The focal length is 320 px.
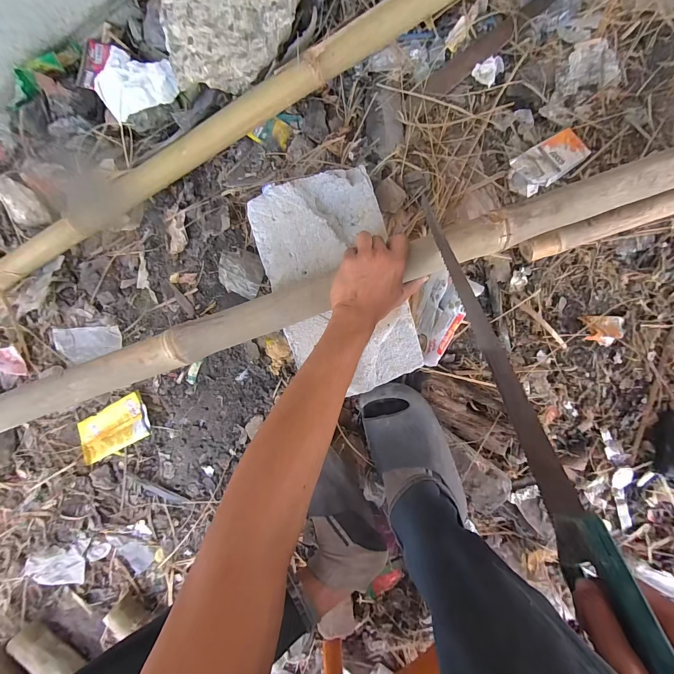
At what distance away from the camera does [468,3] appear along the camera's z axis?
54.0 centimetres

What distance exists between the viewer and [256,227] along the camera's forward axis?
0.49 m

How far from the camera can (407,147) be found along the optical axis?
21.86 inches

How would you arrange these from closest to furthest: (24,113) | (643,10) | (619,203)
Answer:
(619,203) → (643,10) → (24,113)

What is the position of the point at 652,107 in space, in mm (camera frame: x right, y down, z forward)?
(493, -360, 498)

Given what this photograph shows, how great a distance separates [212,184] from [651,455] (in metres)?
0.92

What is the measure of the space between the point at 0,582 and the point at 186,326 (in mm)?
727

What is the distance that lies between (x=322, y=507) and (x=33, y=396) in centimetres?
44.9

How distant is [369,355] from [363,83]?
491mm

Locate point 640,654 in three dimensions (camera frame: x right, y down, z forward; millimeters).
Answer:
(220, 229, 230)

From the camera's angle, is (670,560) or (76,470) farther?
(76,470)

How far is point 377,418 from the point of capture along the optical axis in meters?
0.55

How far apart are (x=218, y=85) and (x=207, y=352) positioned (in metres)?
0.48

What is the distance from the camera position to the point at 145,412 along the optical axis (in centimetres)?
61.9

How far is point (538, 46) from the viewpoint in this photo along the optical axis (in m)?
0.53

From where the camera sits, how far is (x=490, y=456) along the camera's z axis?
1.878 ft

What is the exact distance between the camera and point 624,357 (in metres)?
0.55

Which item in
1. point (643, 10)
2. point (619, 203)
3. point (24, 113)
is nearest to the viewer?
point (619, 203)

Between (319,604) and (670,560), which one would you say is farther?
(670,560)

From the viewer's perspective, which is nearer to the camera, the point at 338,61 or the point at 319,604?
the point at 319,604

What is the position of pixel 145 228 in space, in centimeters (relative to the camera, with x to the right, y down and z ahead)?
(-38.4, -21.8, 63.9)

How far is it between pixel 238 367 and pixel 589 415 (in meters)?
0.64

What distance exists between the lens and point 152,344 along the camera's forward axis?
448 mm
